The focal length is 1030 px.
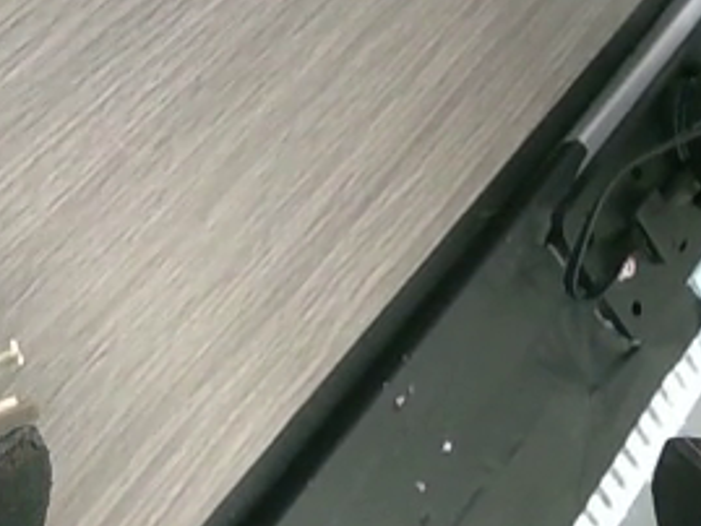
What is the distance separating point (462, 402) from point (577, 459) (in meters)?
0.07

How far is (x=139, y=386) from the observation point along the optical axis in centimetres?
31.5

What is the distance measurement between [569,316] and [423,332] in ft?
0.24

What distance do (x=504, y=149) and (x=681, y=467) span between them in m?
0.28

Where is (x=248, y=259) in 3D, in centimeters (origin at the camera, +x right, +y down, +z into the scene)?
(-3.3, -0.1, 33.7)

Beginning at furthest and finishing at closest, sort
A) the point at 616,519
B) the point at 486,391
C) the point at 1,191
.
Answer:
the point at 616,519, the point at 486,391, the point at 1,191

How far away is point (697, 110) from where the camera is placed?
1.390 ft

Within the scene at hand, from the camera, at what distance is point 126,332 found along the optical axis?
313 mm

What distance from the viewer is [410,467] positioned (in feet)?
1.20

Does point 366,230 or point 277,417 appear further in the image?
point 366,230

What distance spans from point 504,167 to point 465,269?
0.04m

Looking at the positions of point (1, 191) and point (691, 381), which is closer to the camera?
point (1, 191)

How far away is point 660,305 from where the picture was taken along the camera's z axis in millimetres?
433

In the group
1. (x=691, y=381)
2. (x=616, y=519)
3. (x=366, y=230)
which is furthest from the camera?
(x=691, y=381)

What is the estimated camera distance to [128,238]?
0.32m

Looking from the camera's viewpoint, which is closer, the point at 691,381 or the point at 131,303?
the point at 131,303

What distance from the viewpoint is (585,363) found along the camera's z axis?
41.5 cm

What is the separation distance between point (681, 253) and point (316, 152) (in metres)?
0.18

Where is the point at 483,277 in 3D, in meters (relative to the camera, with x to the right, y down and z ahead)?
(0.051, 0.006, 0.390)

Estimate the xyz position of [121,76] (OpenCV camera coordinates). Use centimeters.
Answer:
(-6.9, -5.6, 31.7)

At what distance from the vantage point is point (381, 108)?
0.37 meters

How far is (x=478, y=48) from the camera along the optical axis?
0.40 metres

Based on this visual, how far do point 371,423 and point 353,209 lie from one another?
0.247 feet
